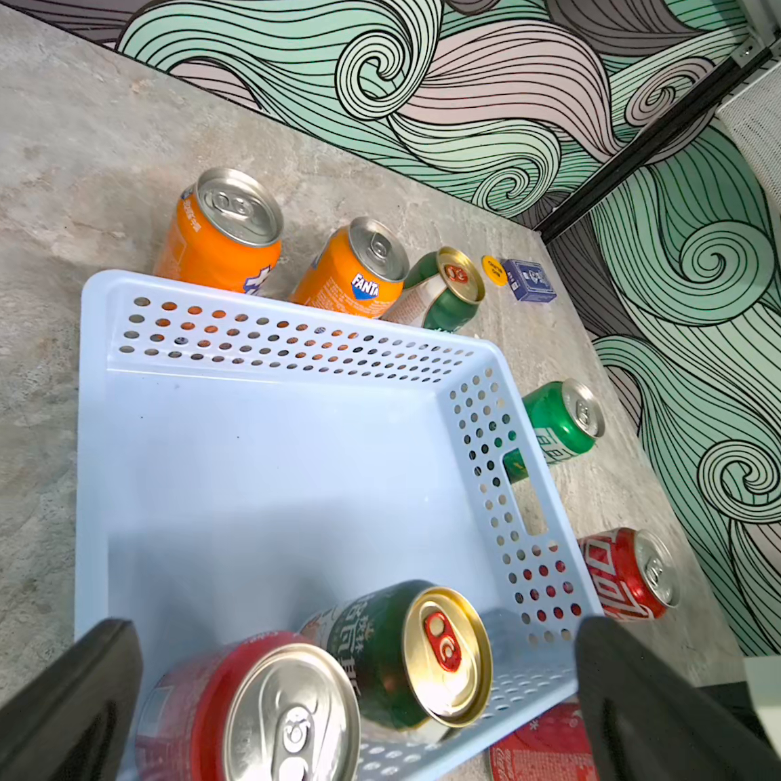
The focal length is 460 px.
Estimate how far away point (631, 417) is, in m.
0.78
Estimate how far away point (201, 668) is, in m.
0.19
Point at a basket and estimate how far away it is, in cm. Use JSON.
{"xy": [298, 440], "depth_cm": 35.1}
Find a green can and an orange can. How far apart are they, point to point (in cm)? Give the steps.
Green can: at (438, 302), depth ≈ 37.0 cm
Orange can: at (222, 251), depth ≈ 26.0 cm
Difference in the image plane ≈ 14.4 cm
Depth difference = 37.0 - 26.0 = 11.0 cm
Distance = √(difference in the image plane² + depth difference²) = √(14.4² + 11.0²) = 18.1 cm
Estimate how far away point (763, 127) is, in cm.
58.9
